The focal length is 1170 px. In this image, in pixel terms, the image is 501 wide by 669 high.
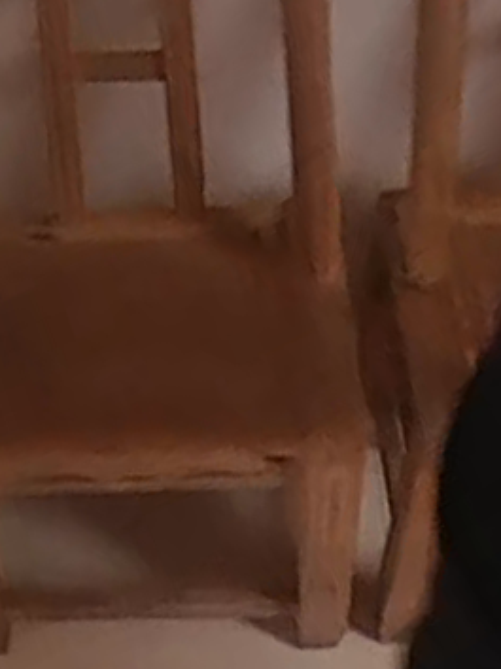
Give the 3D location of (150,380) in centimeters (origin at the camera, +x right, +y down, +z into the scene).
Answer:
(-9.0, 4.1, 104.2)

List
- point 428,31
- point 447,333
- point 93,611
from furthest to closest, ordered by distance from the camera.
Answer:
1. point 93,611
2. point 447,333
3. point 428,31

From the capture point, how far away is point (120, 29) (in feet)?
3.407

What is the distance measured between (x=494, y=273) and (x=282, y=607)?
409 millimetres

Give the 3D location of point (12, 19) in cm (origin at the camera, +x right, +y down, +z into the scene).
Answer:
(-24.3, -32.1, 117.4)

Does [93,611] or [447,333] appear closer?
[447,333]

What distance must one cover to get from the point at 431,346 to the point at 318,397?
11.4 centimetres

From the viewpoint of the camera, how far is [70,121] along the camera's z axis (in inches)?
41.35

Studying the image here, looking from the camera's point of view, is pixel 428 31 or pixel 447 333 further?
pixel 447 333

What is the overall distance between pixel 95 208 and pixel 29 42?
0.244m

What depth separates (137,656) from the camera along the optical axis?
4.272 feet

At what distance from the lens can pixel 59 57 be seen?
100.0 cm

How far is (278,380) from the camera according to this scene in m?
1.039

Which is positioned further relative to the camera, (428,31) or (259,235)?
(259,235)

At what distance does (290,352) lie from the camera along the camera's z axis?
1.043 metres

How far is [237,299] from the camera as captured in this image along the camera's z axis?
3.514ft

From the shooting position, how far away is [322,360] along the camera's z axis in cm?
105.5

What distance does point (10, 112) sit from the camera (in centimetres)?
129.4

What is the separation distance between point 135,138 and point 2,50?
0.682 ft

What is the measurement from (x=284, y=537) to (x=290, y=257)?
1.201 ft

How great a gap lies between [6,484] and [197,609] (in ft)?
1.048

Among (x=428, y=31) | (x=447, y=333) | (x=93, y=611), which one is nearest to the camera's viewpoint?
(x=428, y=31)

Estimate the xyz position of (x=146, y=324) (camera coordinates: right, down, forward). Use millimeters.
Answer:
(-96, -10, 1071)
